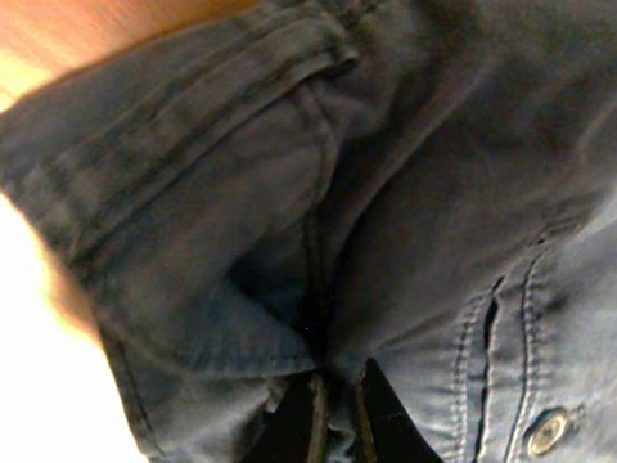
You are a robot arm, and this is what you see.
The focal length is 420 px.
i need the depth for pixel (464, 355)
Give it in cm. 11.3 cm
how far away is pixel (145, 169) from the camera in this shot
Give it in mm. 76 mm
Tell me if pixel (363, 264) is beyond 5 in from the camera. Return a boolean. false
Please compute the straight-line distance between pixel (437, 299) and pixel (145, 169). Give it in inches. 2.9 in
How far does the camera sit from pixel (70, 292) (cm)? 8.4 cm
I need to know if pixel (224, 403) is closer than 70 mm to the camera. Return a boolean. false
